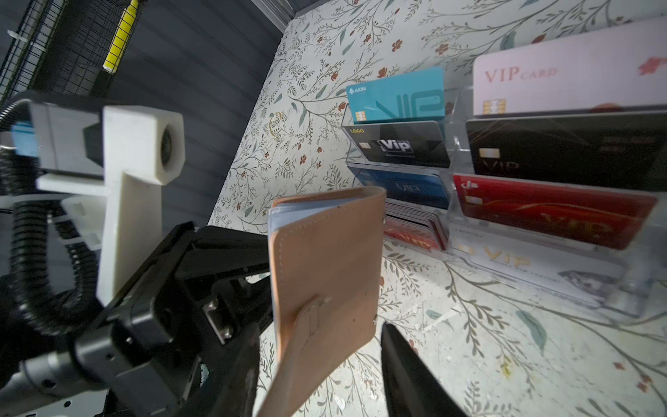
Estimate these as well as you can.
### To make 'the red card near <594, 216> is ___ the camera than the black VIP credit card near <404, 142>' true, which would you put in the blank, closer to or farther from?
closer to

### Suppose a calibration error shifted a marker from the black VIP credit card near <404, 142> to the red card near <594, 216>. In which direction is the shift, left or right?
right

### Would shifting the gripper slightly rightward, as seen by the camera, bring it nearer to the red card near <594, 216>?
yes

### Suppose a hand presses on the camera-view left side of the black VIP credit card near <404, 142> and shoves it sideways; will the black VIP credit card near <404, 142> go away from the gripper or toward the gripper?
away from the gripper

